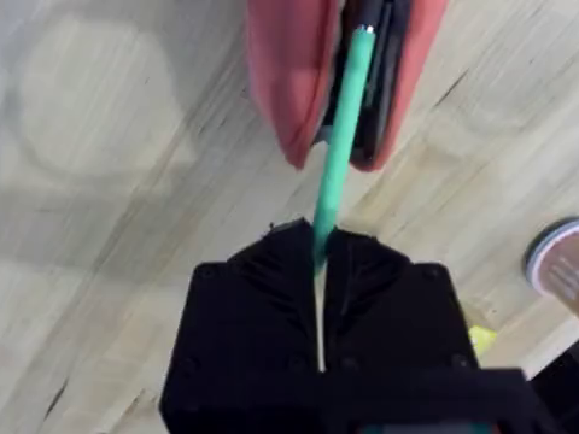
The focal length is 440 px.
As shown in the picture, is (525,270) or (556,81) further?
(525,270)

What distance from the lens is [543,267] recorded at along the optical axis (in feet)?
1.192

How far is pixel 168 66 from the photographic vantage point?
27.0cm

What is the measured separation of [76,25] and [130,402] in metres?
0.319

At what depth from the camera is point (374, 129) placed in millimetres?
220

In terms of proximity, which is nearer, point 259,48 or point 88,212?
point 259,48

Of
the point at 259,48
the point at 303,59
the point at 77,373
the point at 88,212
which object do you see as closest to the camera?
the point at 303,59

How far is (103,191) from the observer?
30.6 cm

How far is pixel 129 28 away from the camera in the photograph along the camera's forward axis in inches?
10.15

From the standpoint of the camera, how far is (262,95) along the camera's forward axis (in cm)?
22.4

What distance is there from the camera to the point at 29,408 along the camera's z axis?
0.401 metres

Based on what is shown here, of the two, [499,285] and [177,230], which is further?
[499,285]

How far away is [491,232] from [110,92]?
305 mm

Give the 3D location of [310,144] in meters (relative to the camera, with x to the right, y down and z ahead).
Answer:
(0.011, -0.036, 0.217)

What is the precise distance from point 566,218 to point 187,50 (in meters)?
0.329

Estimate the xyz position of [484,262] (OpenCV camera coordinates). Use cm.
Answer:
(17.1, 4.0, 37.7)

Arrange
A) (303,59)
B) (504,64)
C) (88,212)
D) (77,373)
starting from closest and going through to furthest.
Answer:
1. (303,59)
2. (504,64)
3. (88,212)
4. (77,373)

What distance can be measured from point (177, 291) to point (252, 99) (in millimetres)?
165

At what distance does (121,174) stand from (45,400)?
234 millimetres

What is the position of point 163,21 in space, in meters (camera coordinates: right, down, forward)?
(-0.072, -0.113, 0.257)

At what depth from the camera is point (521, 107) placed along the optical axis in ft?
1.008

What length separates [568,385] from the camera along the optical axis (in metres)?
1.162

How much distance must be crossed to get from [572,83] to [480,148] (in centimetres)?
7.7
